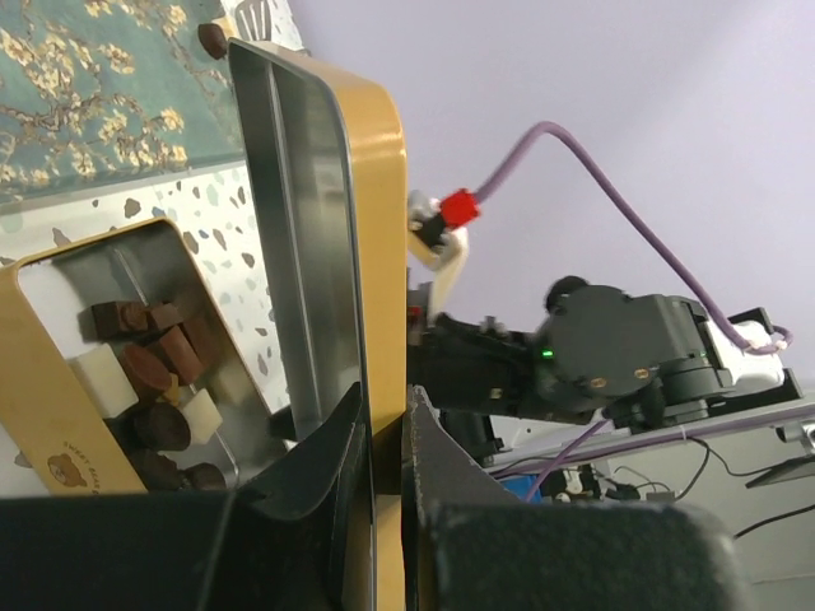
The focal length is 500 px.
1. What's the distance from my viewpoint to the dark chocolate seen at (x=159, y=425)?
28.0 centimeters.
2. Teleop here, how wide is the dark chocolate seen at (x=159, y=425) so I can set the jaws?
3.1 centimeters.
